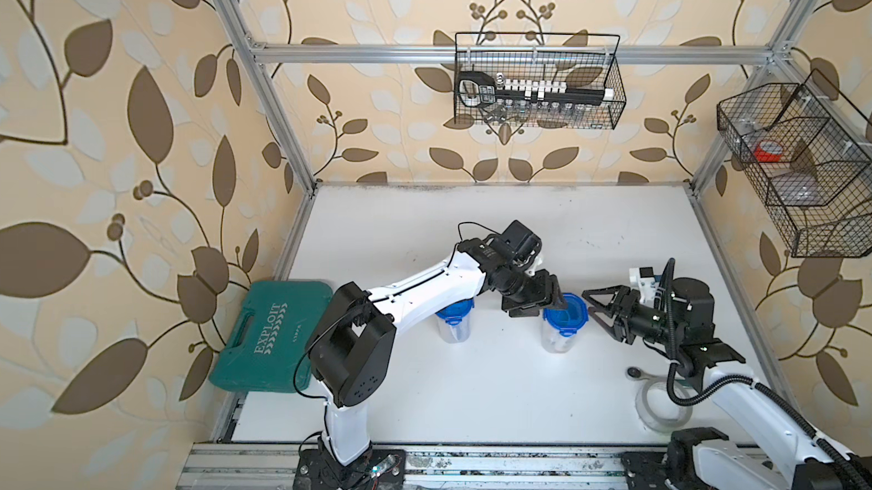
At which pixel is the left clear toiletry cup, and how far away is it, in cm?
(453, 333), 87.6 cm
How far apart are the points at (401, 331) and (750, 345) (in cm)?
82.9
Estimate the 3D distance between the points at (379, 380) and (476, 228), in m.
0.385
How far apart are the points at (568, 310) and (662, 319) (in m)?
0.179
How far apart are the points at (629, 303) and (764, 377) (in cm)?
41.6
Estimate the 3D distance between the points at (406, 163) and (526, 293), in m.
0.632
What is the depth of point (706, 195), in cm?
123.6
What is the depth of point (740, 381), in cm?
54.7
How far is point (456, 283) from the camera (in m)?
0.574
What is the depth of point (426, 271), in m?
0.573
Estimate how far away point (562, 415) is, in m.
0.827
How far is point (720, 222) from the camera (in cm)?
117.9
